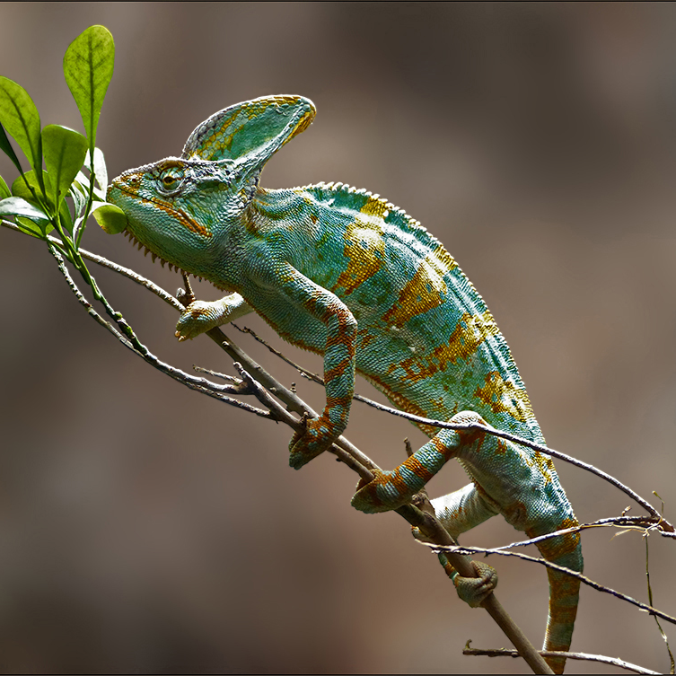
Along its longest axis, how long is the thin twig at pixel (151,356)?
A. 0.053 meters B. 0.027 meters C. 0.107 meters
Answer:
C
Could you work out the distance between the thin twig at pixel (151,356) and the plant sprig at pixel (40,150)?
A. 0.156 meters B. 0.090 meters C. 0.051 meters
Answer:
B
